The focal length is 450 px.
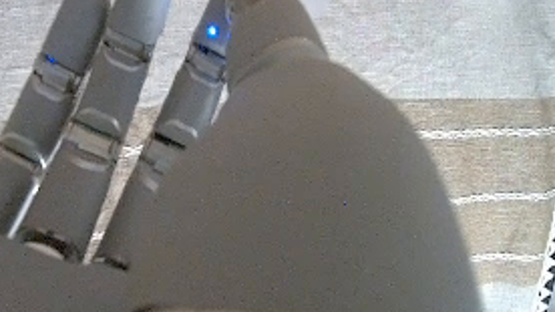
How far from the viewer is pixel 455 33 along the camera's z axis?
2.615ft

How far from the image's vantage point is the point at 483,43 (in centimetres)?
82.5

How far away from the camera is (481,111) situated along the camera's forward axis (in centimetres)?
85.0

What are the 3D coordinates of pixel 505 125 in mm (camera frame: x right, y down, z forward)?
(381, -48, 879)

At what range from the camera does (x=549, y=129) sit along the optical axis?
92.4 cm

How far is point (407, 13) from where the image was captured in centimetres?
75.1

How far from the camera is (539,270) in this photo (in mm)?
993

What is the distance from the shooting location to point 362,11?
0.716 meters

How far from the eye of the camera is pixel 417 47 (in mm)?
770

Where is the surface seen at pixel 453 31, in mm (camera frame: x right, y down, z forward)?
(270, -185, 795)

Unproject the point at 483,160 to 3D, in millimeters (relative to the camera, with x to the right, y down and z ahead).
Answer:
(344, 7, 872)

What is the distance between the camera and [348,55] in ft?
2.356
